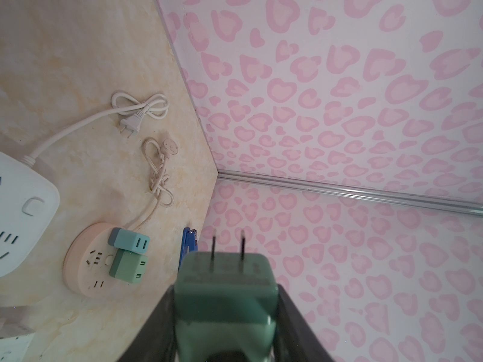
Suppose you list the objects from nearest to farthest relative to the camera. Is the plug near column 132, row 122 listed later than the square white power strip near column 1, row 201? yes
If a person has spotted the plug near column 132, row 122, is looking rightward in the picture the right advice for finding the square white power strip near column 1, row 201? no
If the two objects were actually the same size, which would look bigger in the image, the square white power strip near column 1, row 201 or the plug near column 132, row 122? the square white power strip
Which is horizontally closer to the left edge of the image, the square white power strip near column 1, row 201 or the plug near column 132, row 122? the square white power strip
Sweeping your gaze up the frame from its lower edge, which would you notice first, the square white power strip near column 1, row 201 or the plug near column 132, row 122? the square white power strip
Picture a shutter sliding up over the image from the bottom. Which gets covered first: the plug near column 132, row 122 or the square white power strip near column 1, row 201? the square white power strip
